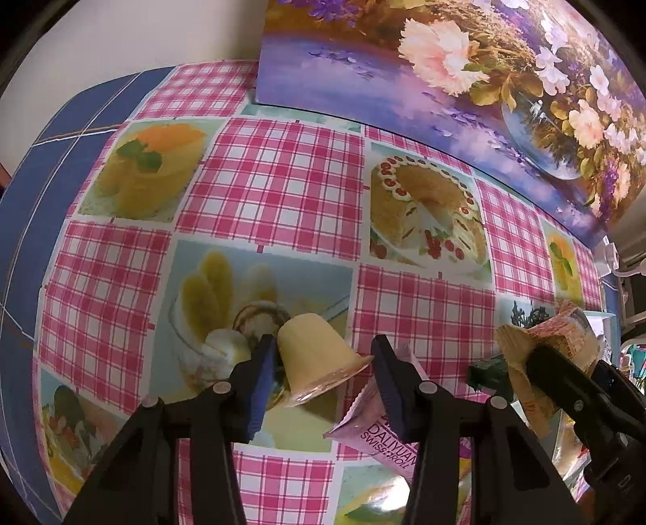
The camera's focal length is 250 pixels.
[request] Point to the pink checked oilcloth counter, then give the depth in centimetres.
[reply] (283,181), 17 centimetres
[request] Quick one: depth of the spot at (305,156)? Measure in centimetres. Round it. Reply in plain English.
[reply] 17 centimetres or so.
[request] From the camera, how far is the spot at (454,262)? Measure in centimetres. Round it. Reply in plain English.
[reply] About 17 centimetres.
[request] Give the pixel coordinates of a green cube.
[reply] This image doesn't seem to have a green cube in it.
